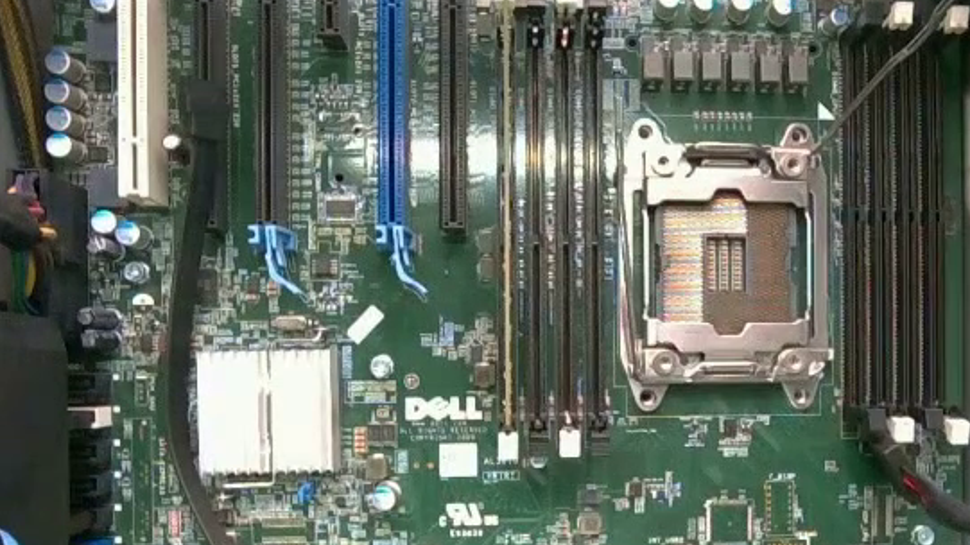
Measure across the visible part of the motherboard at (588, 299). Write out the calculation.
Actual span ≈ 30.9 cm
Endpoints: (91, 307), (960, 294)
Span in the image = √((960 - 91)² + (307 - 294)²) = 869 px
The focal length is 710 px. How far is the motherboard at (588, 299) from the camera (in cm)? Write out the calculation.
Depth = focal length · actual span / span in the image = 710 · 30.9 / 869 = 25.2 cm
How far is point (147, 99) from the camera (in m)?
0.23
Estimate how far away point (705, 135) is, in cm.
25.4
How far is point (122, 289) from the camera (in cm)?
24.0
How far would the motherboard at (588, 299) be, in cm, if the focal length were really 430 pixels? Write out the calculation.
Depth = focal length · actual span / span in the image = 430 · 30.9 / 869 = 15.3 cm
